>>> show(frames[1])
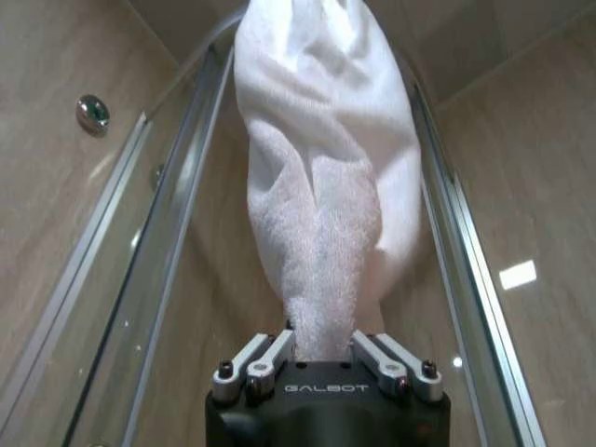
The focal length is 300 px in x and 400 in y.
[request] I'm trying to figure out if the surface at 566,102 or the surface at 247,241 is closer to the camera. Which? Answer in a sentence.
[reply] Between the surface at 247,241 and the surface at 566,102, the nearer to the camera turns out to be the surface at 566,102.
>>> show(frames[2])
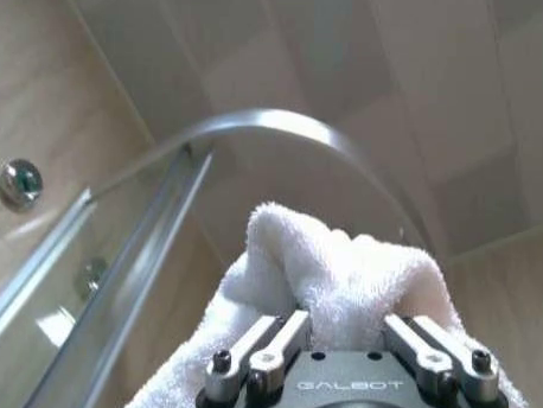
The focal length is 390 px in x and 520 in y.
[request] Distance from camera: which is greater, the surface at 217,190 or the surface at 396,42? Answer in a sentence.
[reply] Of the surface at 217,190 and the surface at 396,42, the one sitting further away is the surface at 217,190.
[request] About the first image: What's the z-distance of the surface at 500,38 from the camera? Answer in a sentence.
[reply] The z-distance from the camera to the surface at 500,38 is 4.0 ft.
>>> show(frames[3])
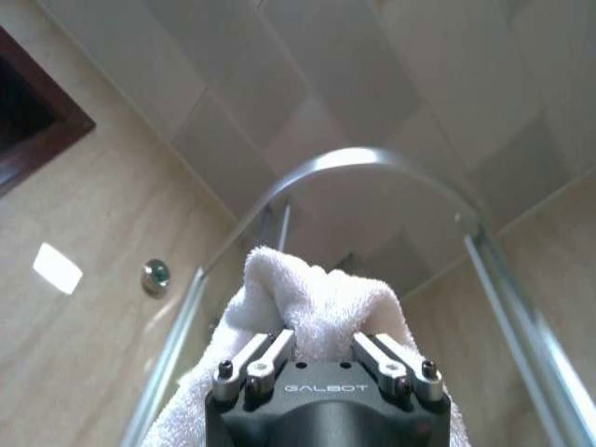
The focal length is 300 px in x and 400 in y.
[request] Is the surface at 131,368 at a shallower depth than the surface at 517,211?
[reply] yes
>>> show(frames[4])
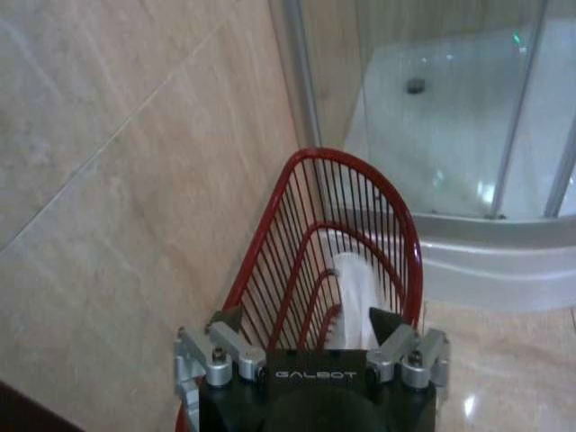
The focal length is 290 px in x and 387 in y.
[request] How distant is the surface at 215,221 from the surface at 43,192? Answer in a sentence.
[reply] distance from the surface at 43,192 to the surface at 215,221 is roughly 0.6 ft
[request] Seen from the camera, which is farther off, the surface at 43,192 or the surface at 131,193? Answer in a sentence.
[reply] Seen from the camera, of the surface at 43,192 and the surface at 131,193 the further one is the surface at 131,193.
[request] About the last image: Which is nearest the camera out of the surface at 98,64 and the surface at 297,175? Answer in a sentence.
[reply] Between the surface at 98,64 and the surface at 297,175, the one that comes first in depth is the surface at 98,64.
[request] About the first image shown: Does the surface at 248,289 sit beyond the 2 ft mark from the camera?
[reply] yes
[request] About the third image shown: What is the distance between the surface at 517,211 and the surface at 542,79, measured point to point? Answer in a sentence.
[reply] The surface at 517,211 and the surface at 542,79 are 1.3 ft apart.
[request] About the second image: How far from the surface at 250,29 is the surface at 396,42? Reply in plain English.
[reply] Straight-line distance, the surface at 396,42 to the surface at 250,29: 1.5 ft.
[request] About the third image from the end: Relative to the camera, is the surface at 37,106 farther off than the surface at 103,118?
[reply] no
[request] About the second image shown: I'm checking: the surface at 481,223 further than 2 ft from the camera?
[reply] yes
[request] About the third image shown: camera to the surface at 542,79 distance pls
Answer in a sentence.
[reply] The surface at 542,79 sits 3.4 ft from the camera.
